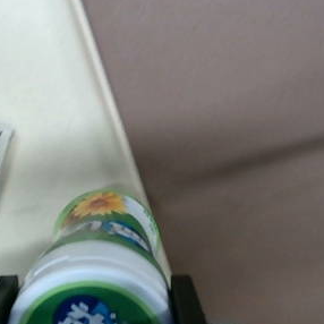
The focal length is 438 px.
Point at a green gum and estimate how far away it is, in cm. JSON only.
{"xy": [99, 295], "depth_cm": 12.7}
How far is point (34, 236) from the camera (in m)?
0.252
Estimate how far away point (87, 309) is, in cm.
12.8
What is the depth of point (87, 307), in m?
0.128
